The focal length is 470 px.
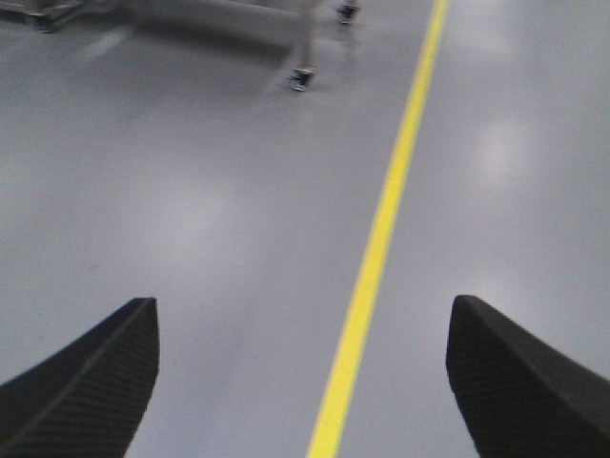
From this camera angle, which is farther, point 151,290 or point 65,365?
point 151,290

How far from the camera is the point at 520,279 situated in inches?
55.06

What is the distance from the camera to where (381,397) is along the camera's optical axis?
114.2 centimetres

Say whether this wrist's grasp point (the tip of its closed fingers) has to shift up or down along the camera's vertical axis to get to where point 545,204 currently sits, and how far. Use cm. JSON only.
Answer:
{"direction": "up", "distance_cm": 6.2}

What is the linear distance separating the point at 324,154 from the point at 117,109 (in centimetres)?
89.8

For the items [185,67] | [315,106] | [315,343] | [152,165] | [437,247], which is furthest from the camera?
[185,67]

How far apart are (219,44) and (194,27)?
0.249m

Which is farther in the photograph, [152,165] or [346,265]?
[152,165]

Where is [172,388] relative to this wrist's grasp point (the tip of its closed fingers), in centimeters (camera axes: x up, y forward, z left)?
(-39.2, 102.4, 32.0)

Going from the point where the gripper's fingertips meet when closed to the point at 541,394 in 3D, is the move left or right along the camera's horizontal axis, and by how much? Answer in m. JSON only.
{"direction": "right", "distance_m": 0.040}

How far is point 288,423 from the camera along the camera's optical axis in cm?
109.5

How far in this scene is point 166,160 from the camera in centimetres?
174.9

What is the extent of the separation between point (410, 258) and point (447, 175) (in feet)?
1.440

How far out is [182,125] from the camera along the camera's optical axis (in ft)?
6.249

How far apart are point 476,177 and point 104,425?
1.763 m

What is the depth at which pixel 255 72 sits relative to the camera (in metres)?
2.216

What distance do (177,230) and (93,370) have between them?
146.3 centimetres

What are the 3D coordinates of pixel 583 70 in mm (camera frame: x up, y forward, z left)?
(697, 2299, -1351)

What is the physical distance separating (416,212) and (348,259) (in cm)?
32.1

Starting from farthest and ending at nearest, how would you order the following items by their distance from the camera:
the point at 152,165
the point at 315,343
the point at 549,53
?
1. the point at 549,53
2. the point at 152,165
3. the point at 315,343

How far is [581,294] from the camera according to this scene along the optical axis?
1.366 m

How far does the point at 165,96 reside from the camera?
2.054 m

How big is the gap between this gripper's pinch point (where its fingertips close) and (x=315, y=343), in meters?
1.159

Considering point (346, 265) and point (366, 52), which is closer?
point (346, 265)

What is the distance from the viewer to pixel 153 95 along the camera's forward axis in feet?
6.731

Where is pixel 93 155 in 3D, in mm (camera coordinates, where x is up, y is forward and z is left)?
(219, 1760, 783)

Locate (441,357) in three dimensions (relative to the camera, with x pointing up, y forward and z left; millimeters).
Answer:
(-370, 1219, -353)
